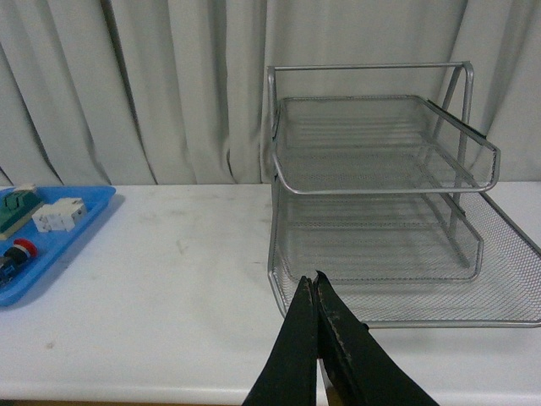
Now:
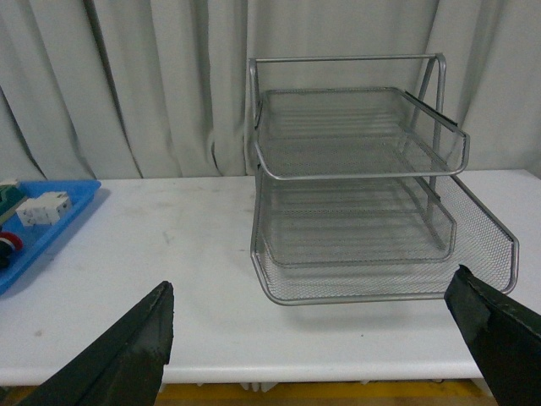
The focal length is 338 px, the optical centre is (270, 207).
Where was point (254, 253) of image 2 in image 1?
[272, 270]
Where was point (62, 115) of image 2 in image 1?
[79, 121]
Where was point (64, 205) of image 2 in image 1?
[79, 212]
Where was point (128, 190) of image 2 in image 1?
[143, 197]
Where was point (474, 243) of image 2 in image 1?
[505, 265]
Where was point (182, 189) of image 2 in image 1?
[196, 197]
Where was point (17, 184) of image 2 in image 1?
[34, 189]
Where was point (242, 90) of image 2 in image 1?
[259, 98]
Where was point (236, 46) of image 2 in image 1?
[254, 52]
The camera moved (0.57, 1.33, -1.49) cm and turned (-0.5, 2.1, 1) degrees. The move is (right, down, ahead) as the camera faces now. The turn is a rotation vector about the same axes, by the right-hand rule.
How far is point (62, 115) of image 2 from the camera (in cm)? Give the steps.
In image 1: (79, 121)
Lens distortion: small
Without the rotation = (79, 121) rotated by (0.5, -2.1, -1) degrees = (60, 119)
Disparity in y = 119 − 115 = 4 px, too small to triangulate
Depth by eye ≈ 65.1 cm
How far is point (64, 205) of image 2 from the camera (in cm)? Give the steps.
In image 1: (79, 212)
Lens distortion: small
Without the rotation = (79, 212) rotated by (0.5, -2.1, -1) degrees = (62, 213)
Disparity in y = 213 − 205 = 8 px, too small to triangulate
Depth by eye ≈ 60.1 cm
